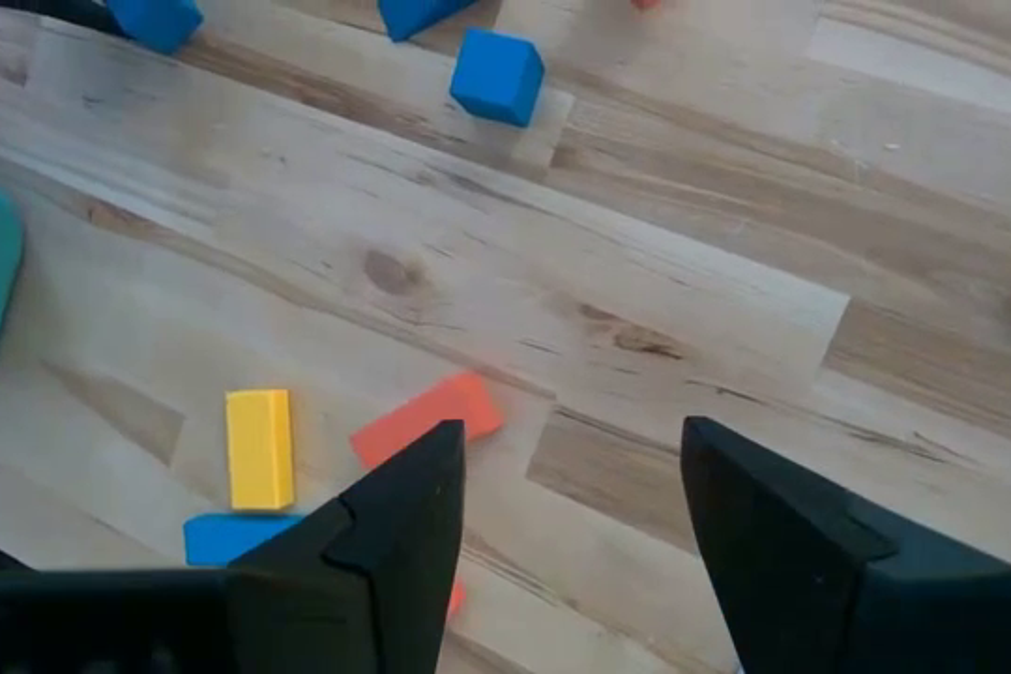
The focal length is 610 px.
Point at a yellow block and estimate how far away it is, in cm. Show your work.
Pixel: (259, 409)
Opposite edges: (257, 390), (262, 510)
Span in the image = √((262 - 257)² + (510 - 390)²) = 120 px
Real span ≈ 6.1 cm
Depth = focal length · real span / span in the image = 610 · 6.1 / 120 = 31.0 cm
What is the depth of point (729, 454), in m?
0.088
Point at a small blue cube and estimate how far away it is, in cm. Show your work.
Pixel: (500, 66)
Opposite edges: (455, 66), (539, 87)
Span in the image = √((539 - 455)² + (87 - 66)²) = 87 px
Real span ≈ 3.8 cm
Depth = focal length · real span / span in the image = 610 · 3.8 / 87 = 26.6 cm
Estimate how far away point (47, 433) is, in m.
0.363
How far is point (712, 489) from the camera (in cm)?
9.2
